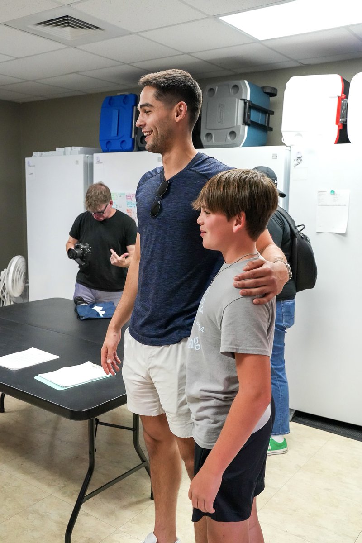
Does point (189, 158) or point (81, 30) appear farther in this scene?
point (81, 30)

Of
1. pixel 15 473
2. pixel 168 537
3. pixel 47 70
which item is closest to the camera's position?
pixel 168 537

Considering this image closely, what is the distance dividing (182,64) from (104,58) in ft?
2.07

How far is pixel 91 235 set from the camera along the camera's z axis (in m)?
3.51

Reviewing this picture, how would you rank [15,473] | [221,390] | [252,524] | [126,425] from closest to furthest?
[221,390] < [252,524] < [15,473] < [126,425]

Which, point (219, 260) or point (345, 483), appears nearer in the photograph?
point (219, 260)

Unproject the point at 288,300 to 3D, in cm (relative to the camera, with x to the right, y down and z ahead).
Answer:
(60, 16, 278)

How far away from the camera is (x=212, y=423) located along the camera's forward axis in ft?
3.97

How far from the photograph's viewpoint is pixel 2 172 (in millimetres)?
5828

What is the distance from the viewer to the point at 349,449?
113 inches

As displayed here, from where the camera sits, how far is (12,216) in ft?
19.6

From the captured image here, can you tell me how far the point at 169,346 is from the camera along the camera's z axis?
1.51 m

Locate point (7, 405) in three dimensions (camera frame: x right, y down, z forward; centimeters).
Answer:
(-117, 91, 334)

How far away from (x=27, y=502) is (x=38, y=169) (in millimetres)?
3275

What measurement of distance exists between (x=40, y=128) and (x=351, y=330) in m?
4.38

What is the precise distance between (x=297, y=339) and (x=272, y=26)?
6.44 feet

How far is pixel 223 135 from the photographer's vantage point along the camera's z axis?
3.67 metres

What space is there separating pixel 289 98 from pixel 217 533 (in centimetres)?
277

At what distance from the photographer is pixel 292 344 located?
3.25 m

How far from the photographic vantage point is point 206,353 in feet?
3.93

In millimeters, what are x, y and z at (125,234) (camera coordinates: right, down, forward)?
(-391, -263, 3488)

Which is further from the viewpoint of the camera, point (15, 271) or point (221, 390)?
point (15, 271)

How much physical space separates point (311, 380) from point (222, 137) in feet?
6.05
